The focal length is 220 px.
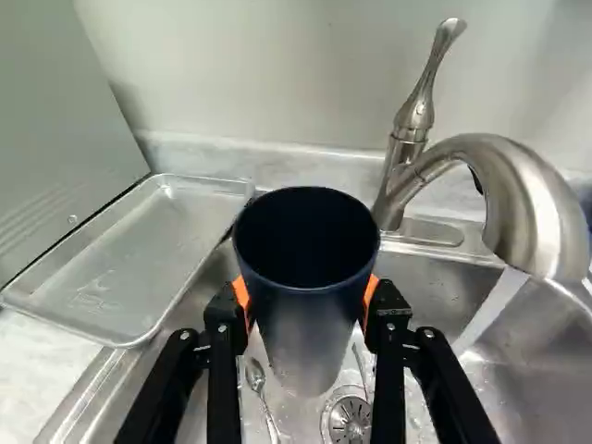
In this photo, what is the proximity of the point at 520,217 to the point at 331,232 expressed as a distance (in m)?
0.106

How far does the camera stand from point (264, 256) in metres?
0.142

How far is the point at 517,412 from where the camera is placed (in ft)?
1.083

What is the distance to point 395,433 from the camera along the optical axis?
78 millimetres

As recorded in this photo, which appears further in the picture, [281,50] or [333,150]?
[333,150]

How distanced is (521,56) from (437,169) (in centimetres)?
24.4

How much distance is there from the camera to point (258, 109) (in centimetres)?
39.4

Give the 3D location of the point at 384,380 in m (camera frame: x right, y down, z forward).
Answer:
(0.035, 0.065, 0.096)

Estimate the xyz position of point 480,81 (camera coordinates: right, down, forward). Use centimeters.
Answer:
(25.4, -21.5, 31.2)

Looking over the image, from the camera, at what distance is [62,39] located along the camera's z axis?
0.282 metres

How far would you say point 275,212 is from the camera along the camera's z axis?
0.134 m

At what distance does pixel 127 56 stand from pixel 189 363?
51.6 centimetres

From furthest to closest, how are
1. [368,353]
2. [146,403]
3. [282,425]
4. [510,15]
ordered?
1. [368,353]
2. [282,425]
3. [510,15]
4. [146,403]

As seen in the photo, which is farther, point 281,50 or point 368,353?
point 368,353

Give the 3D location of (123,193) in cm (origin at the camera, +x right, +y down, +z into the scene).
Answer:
(-34.4, -7.1, 41.8)

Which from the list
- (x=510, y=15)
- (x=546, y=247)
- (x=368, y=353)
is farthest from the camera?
(x=368, y=353)

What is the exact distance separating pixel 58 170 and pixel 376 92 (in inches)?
19.07

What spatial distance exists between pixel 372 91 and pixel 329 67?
0.074 m

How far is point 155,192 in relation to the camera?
1.510 ft

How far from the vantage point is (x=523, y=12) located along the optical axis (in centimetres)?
25.5

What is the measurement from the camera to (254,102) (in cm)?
38.7

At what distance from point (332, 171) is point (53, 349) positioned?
0.459 m

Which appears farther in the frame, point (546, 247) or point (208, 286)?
point (208, 286)
